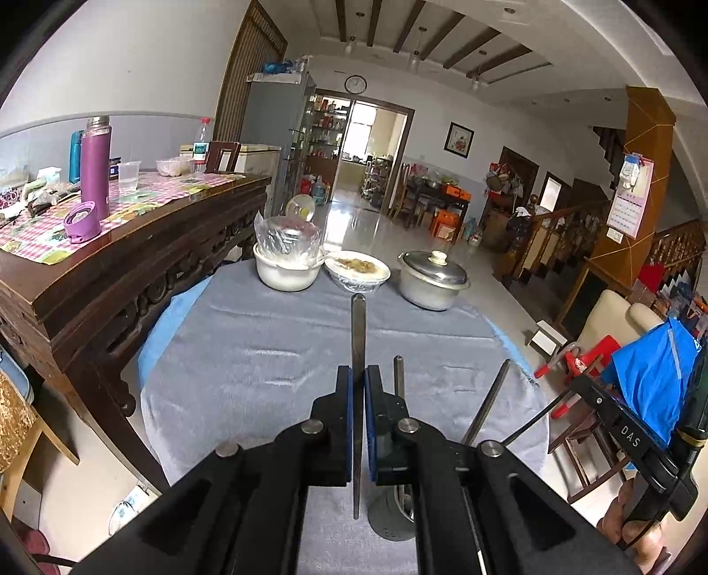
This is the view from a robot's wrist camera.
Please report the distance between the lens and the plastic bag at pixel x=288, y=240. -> It's 57.7 centimetres away.
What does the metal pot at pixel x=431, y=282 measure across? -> 19.4 centimetres
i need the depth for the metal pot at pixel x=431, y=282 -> About 66.8 centimetres.
